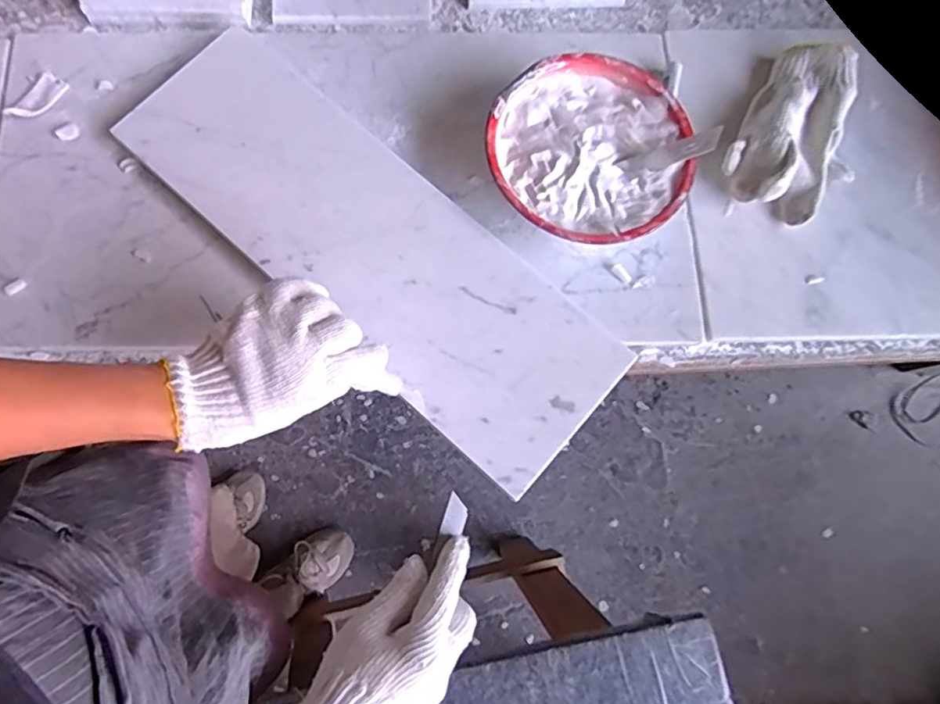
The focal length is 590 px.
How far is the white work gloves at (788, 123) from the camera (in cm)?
52.8
